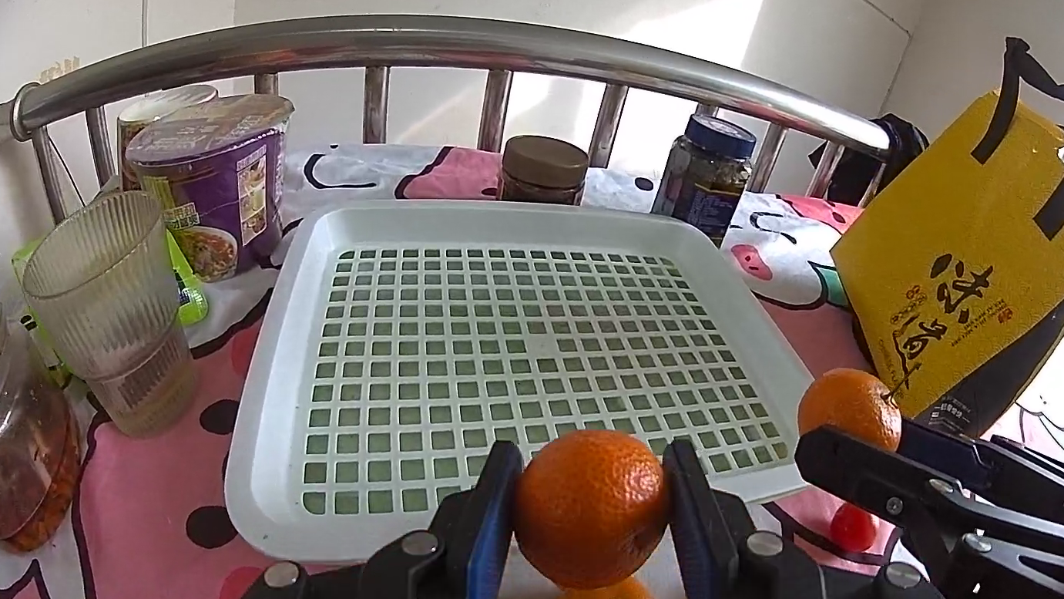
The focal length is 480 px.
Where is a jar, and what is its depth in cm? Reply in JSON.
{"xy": [706, 174], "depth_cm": 37.0}
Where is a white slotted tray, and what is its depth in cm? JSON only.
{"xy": [424, 334], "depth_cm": 26.2}
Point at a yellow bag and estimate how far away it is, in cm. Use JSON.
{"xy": [988, 243], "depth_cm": 25.9}
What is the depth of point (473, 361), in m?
0.255
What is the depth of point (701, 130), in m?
0.358
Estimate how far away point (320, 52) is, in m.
0.376
